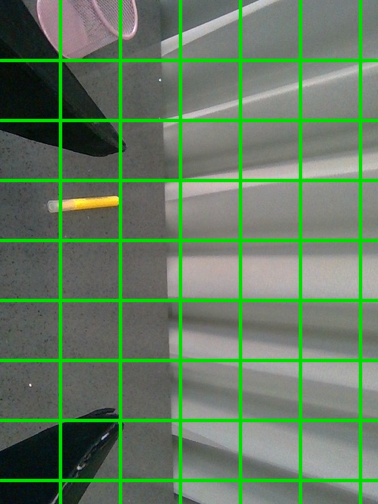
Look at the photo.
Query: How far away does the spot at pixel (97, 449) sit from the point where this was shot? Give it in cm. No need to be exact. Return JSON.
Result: {"value_cm": 8}
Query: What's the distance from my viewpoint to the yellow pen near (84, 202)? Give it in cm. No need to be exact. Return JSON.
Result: {"value_cm": 46}
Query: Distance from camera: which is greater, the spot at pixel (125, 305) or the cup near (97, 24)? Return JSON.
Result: {"value": "spot at pixel (125, 305)"}
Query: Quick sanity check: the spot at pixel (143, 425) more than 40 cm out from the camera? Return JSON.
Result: {"value": true}
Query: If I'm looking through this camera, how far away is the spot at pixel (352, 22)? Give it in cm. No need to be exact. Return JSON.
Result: {"value_cm": 50}
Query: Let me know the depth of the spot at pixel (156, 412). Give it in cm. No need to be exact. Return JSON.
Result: {"value_cm": 63}
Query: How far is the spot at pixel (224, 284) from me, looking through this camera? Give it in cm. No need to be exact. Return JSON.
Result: {"value_cm": 62}
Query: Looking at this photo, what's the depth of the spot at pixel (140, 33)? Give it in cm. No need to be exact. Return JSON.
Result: {"value_cm": 60}
